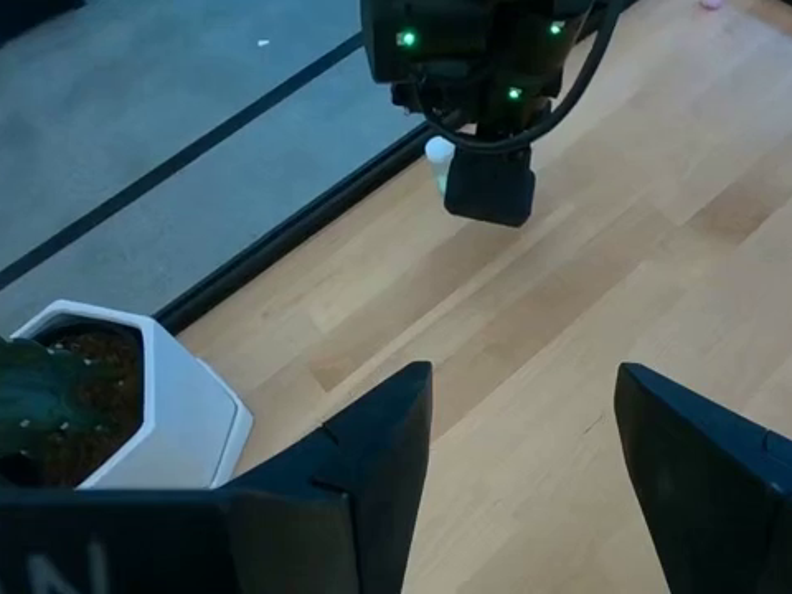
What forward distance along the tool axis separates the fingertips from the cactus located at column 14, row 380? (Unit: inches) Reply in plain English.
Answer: Measured along the approach axis, the fingertips are short of the cactus located at column 14, row 380 by 6.3 inches.
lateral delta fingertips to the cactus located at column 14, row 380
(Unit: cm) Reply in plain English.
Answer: To line the gripper up with the cactus located at column 14, row 380, it needs to move 26.4 centimetres to the left.
